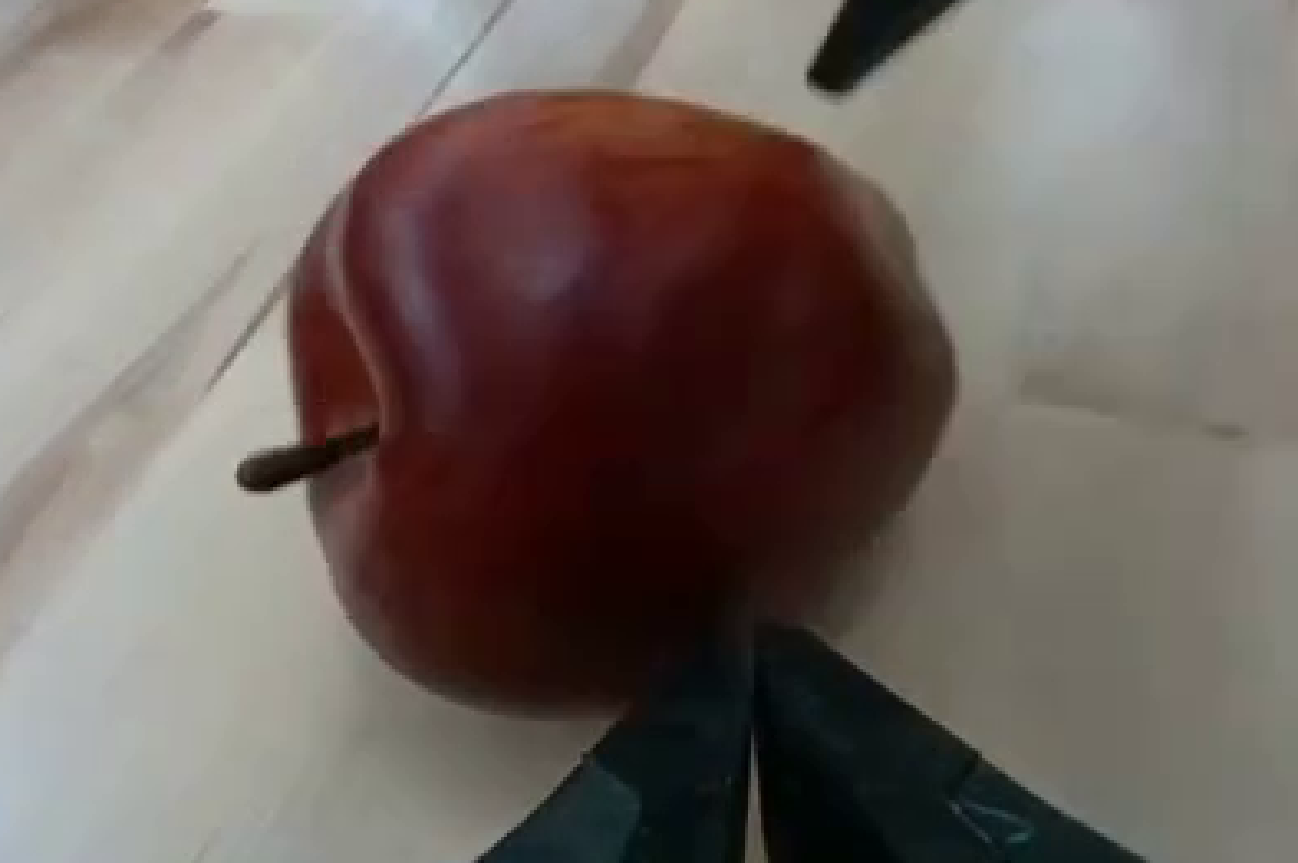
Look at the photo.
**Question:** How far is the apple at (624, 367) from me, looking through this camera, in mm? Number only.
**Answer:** 99

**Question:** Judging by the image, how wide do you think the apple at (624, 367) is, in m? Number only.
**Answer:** 0.071

